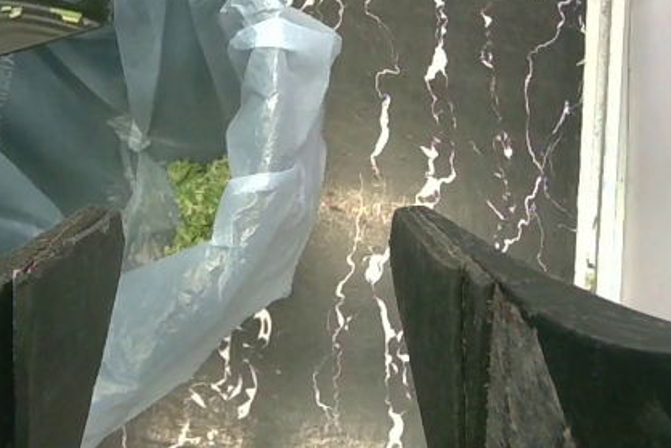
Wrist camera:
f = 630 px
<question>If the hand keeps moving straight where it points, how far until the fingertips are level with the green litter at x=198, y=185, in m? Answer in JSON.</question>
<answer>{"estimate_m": 0.180}</answer>
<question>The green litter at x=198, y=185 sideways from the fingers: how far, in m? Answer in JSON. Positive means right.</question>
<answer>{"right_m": -0.040}</answer>
